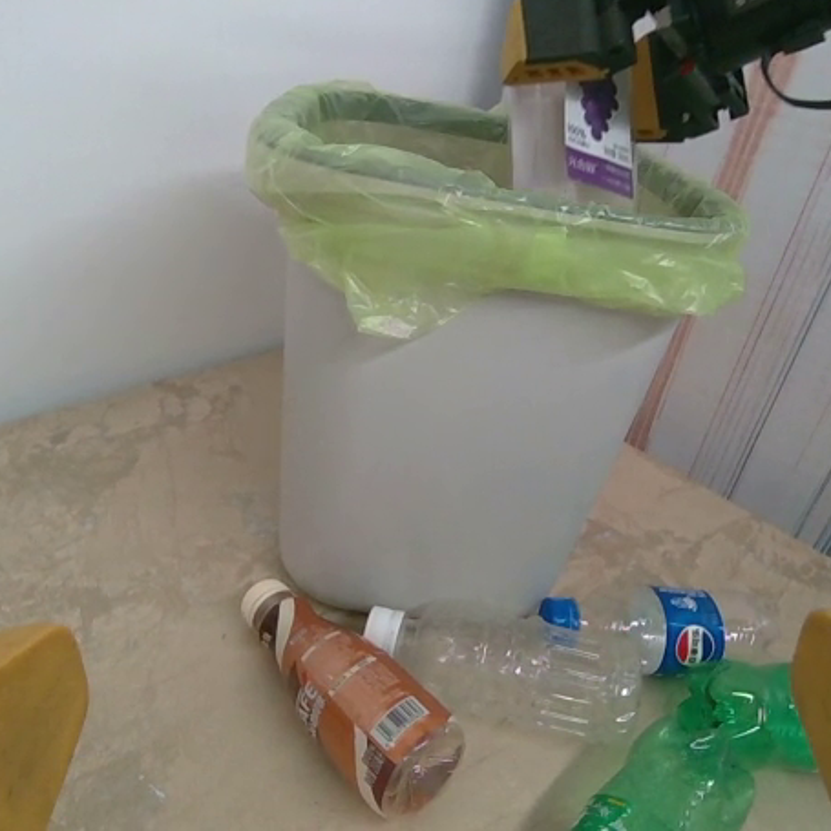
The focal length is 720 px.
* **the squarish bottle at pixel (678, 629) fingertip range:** 411 millimetres.
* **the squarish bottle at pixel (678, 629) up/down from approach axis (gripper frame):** Down by 265 millimetres.
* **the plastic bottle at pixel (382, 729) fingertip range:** 290 millimetres.
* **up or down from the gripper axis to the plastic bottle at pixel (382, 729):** Down.
